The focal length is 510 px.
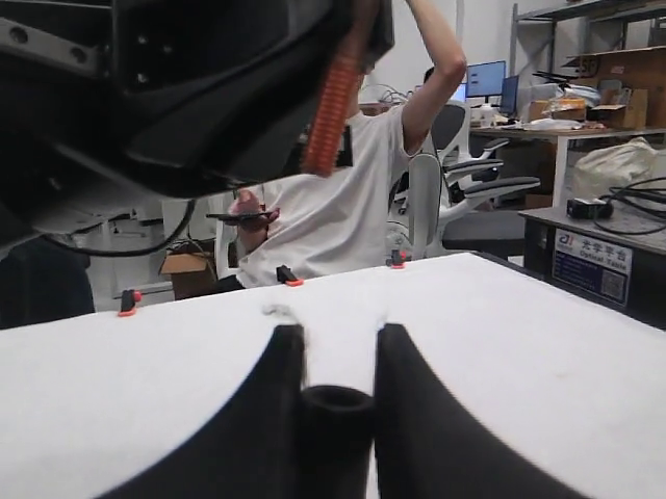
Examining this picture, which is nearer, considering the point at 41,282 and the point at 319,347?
the point at 319,347

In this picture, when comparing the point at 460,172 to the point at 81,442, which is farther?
the point at 460,172

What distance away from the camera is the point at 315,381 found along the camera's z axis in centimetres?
40.7

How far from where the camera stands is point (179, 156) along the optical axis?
0.152m

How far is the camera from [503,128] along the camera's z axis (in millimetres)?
3408

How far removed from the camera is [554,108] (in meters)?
3.113

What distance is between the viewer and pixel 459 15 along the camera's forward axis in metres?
4.521

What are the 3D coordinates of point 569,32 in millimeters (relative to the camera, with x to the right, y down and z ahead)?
(2221, -1850, 4872)

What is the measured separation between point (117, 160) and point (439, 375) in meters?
0.329

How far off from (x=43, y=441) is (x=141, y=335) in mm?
167

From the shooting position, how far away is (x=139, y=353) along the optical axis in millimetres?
465

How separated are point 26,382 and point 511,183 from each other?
160.3cm

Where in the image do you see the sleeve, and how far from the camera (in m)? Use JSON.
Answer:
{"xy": [335, 409], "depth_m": 0.101}

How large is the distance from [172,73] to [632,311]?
23.25 inches

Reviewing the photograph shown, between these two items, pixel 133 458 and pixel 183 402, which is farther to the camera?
pixel 183 402

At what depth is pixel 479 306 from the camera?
546 mm

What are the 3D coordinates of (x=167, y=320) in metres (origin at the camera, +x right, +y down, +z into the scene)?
(-0.183, 0.102, 0.542)

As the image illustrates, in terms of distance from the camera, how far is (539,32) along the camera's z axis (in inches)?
190.16
